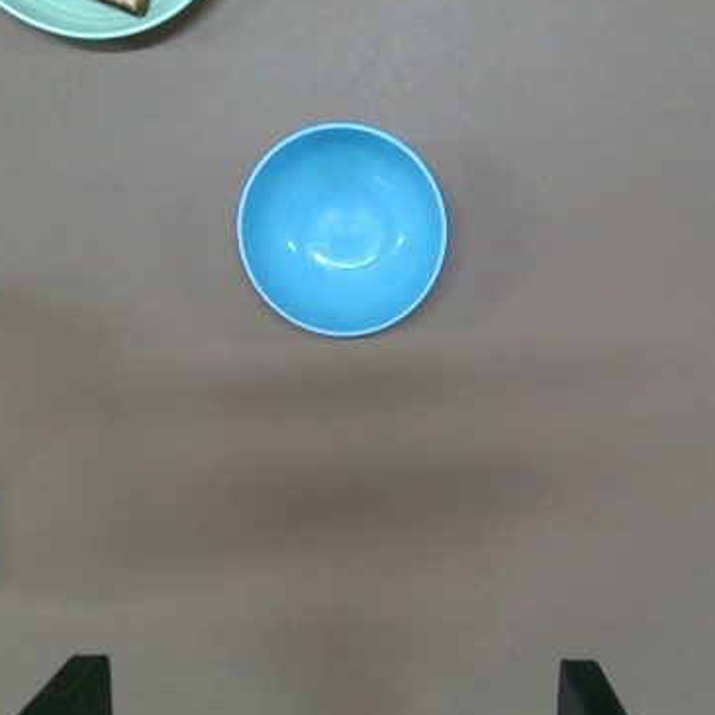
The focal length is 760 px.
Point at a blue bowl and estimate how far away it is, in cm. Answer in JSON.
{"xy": [343, 232], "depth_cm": 52.9}
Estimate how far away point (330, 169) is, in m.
0.513
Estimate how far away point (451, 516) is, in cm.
59.7
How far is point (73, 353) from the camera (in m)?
0.563
